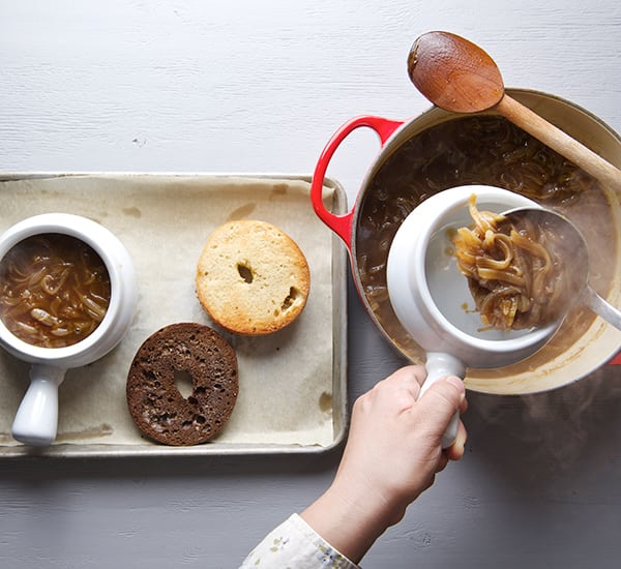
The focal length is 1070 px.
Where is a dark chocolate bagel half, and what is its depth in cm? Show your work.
Position in the image: (165, 390)
Edges: (165, 443), (201, 324)
Span in the image = sqrt((201 - 165)^2 + (443 - 324)^2) = 124 px
True span ≈ 10.5 cm
Distance = focal length * true span / span in the image = 1070 * 10.5 / 124 = 90.6 cm
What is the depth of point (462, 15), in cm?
96.1
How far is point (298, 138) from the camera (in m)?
0.949
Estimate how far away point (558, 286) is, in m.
0.744
